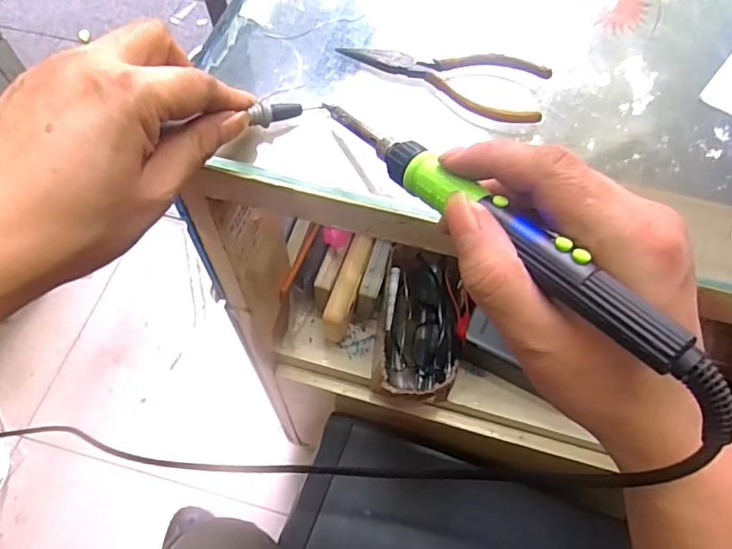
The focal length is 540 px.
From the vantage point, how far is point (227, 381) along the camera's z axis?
1123 mm

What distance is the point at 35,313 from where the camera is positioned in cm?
120.0

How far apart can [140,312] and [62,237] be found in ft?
3.56

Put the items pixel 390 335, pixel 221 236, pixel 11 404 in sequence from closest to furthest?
pixel 221 236 < pixel 390 335 < pixel 11 404

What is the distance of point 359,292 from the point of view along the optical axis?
58.8 cm

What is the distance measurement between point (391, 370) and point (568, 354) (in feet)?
1.22

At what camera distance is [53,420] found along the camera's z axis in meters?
1.10

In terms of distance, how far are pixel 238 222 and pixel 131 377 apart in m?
0.88

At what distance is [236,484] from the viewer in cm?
103.6

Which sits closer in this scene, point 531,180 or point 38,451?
point 531,180

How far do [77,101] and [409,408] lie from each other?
0.51 metres

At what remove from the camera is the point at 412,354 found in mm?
565

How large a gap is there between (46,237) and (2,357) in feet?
3.84

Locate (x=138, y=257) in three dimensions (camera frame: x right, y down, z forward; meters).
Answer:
(-0.547, -0.041, 1.295)

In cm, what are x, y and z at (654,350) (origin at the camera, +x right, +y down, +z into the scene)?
(9.3, 2.4, 17.4)

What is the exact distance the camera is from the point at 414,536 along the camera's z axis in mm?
645

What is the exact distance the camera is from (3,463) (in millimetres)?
1044

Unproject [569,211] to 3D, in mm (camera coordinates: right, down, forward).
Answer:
(75, -23, 200)

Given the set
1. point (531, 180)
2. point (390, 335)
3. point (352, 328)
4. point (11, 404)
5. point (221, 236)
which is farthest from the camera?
point (11, 404)

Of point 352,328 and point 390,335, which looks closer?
point 390,335

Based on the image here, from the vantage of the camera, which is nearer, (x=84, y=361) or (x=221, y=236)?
(x=221, y=236)

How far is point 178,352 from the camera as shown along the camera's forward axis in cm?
116.7

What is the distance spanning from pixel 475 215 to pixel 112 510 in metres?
1.08
